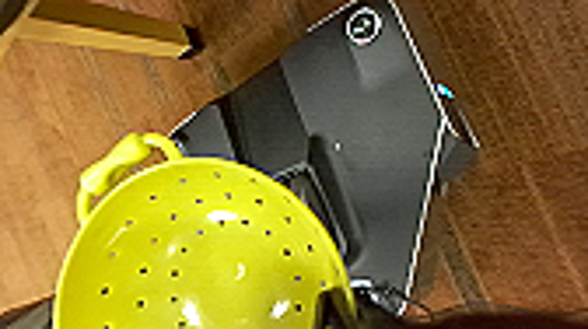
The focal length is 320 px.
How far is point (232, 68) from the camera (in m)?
1.001
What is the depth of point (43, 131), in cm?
169.6
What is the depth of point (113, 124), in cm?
137.8
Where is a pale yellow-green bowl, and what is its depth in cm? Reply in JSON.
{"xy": [201, 253], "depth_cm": 15.1}
